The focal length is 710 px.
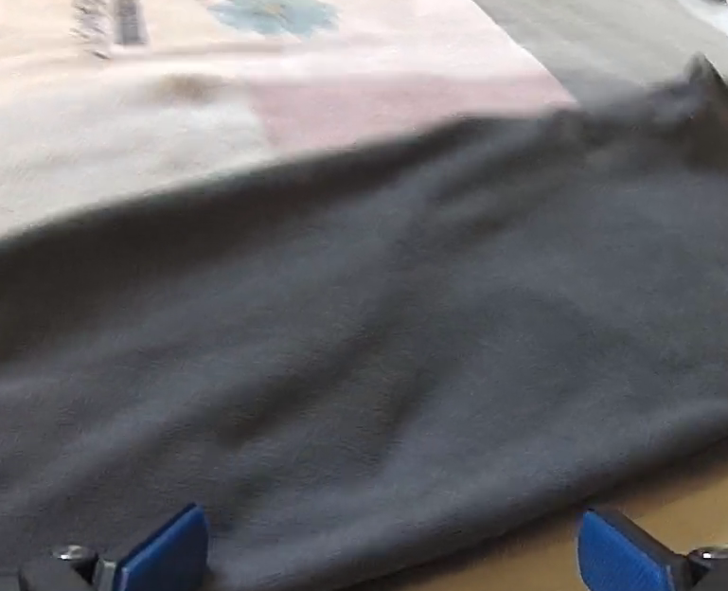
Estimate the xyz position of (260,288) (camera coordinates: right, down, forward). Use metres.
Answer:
(-0.031, -0.002, 0.210)

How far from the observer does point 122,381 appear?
0.598ft

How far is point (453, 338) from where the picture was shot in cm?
20.8

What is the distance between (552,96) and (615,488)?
0.229m

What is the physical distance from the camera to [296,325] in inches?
7.97

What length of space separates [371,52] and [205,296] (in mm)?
199

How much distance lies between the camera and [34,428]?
168 millimetres

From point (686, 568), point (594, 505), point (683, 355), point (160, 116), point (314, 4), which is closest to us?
point (686, 568)

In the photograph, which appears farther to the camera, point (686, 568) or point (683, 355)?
point (683, 355)

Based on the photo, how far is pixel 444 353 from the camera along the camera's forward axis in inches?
8.02

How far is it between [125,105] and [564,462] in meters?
0.224

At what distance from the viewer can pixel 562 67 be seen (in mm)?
381

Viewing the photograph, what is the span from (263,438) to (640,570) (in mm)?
101

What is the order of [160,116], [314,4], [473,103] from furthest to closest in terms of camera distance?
[314,4] > [473,103] > [160,116]

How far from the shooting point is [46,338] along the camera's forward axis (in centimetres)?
18.7

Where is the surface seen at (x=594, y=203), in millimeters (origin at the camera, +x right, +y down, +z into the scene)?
(90, -37, 266)

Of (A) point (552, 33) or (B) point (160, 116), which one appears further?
(A) point (552, 33)

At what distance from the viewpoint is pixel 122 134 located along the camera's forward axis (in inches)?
10.55

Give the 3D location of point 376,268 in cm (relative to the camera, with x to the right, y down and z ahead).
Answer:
(0.4, -0.8, 22.1)

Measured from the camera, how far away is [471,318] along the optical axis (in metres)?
0.214

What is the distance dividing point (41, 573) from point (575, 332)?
171 millimetres

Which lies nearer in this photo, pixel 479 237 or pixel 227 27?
pixel 479 237

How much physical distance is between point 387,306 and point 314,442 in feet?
0.168
